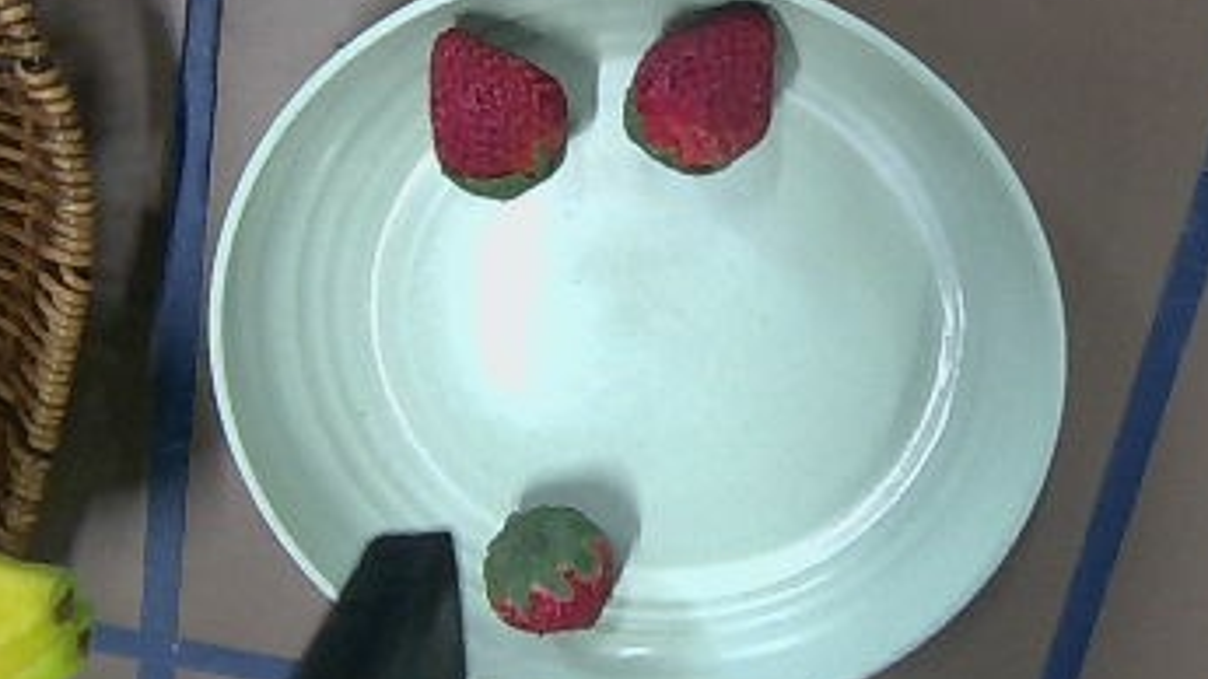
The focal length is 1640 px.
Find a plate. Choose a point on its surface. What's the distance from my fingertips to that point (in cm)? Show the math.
Where the fingertips would meet: pixel (950, 560), depth ~ 15.9 cm
Plate: pixel (982, 379), depth ~ 38.6 cm
Forward = object depth - fingertip depth = 38.6 - 15.9 = 22.7 cm
Right of the fingertips ~ 2.4 cm
Down from the fingertips ~ 1.3 cm
Distance = sqrt(forward**2 + right**2 + down**2) = sqrt(22.7**2 + 2.4**2 + 1.3**2) = 22.9 cm
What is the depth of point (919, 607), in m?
0.400
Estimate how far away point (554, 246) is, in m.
0.385
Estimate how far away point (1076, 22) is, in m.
0.371
